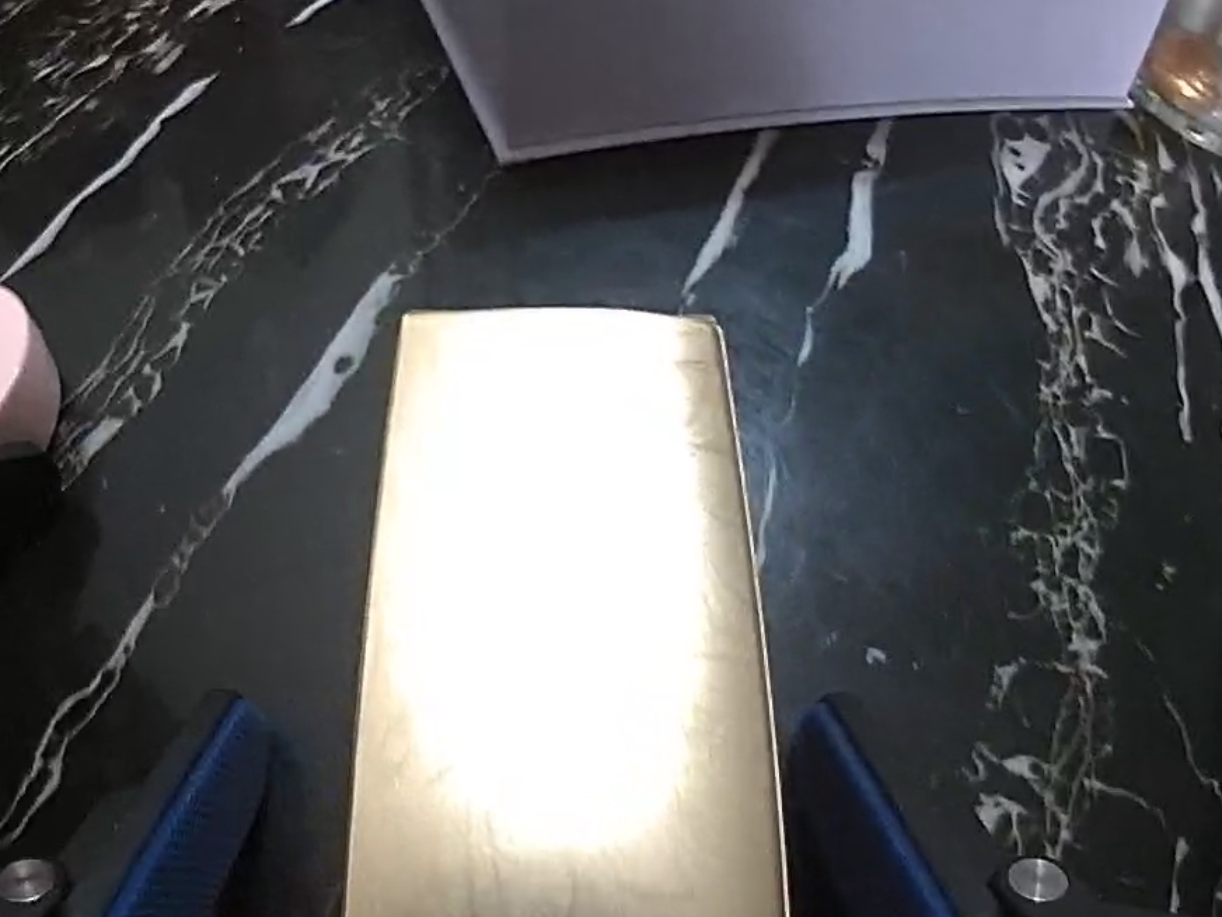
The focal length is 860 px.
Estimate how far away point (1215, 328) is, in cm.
17.0
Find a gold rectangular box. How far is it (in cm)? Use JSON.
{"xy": [565, 717], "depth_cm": 9.7}
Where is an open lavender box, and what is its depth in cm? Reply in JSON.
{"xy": [775, 30], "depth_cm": 18.0}
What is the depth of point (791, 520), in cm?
14.2
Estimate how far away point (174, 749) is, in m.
0.097
